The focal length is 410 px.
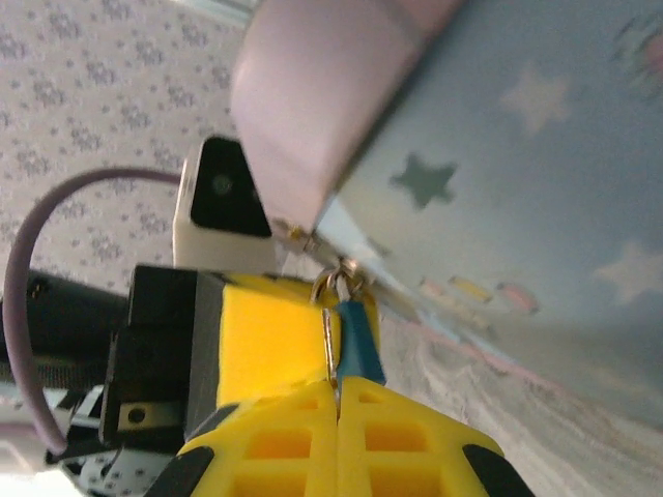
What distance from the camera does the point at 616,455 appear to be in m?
0.145

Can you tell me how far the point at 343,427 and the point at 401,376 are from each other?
231 mm

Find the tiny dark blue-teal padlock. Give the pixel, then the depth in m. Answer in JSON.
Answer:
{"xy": [357, 342], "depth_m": 0.106}

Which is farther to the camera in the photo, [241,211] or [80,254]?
[80,254]

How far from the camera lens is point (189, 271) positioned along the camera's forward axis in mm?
166

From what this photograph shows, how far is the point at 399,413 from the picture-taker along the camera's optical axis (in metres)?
0.074

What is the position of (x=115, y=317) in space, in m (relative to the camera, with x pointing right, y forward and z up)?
(-0.116, 0.214, -0.036)

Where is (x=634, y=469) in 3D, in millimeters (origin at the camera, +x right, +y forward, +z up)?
(104, 139, -76)

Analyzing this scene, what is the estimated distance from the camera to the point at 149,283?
15.8cm

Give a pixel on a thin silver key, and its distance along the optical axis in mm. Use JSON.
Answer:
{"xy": [329, 348], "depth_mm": 108}

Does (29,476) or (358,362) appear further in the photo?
(29,476)

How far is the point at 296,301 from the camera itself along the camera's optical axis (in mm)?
117

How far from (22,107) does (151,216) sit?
25.7cm

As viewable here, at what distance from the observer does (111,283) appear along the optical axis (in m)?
0.685

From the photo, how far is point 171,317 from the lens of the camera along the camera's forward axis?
160 mm

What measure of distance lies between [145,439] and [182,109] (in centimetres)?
68.2

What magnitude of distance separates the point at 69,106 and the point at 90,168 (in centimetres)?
10.6

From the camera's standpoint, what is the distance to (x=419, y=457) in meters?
0.061

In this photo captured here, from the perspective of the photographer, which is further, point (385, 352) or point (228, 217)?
point (385, 352)
